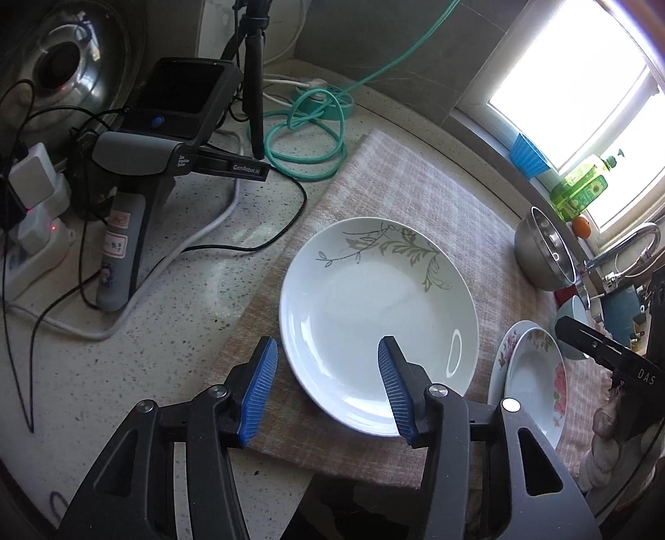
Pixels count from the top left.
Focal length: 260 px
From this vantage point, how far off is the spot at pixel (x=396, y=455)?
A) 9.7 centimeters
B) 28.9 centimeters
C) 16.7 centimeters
C
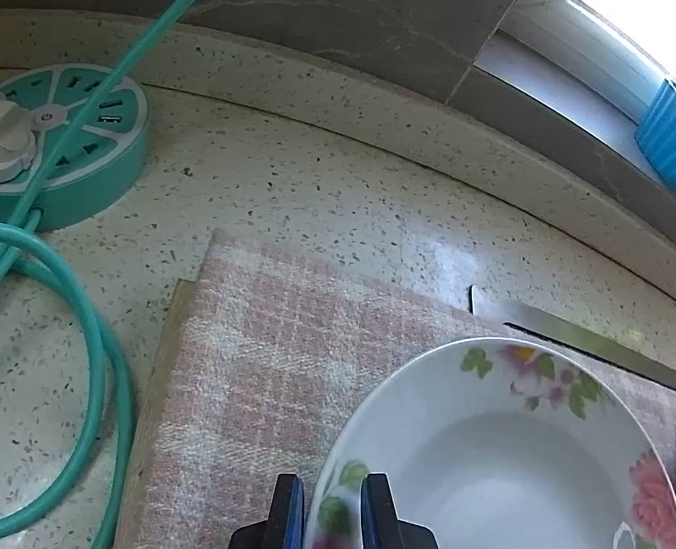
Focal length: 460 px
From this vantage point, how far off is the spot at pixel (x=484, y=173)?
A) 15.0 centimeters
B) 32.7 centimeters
B
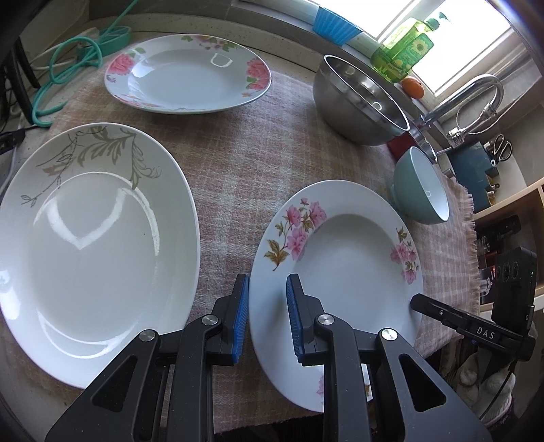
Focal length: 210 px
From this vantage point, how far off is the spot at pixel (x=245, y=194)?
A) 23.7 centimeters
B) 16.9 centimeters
B
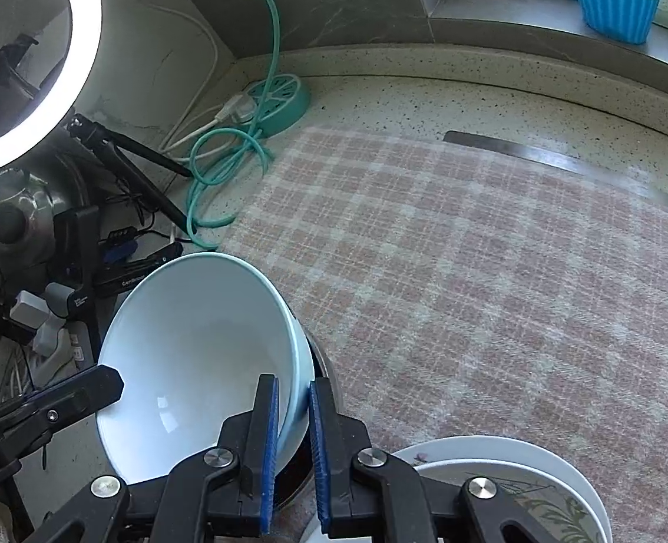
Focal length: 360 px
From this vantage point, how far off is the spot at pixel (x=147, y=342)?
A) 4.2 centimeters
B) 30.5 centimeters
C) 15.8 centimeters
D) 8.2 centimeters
C
